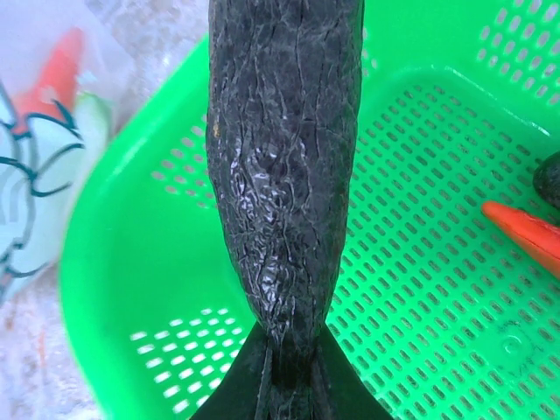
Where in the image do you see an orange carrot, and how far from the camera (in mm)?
[529, 231], 159 mm

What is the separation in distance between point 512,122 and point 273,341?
191 mm

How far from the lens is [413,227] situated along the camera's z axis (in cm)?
19.7

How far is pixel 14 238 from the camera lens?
0.543ft

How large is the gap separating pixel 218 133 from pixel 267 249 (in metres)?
0.028

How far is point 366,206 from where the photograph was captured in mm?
207

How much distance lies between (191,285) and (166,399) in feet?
0.210

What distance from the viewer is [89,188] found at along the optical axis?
156 millimetres

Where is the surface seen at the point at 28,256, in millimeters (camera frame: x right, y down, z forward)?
(-131, 24, 174)

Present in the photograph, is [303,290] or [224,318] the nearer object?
[303,290]

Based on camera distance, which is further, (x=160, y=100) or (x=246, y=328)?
(x=246, y=328)

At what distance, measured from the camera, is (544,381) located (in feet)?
0.548

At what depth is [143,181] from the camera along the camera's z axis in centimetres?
16.2

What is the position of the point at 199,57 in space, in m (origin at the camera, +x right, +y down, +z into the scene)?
(-0.038, -0.069, 0.153)

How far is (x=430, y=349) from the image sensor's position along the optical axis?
0.603 feet

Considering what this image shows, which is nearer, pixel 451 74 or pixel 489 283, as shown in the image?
pixel 489 283

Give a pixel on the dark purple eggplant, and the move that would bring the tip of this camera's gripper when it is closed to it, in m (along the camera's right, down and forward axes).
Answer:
[284,157], offset (-0.002, -0.045, -0.025)

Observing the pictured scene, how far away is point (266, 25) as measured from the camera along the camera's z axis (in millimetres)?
68

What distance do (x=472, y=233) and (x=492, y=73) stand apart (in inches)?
3.51
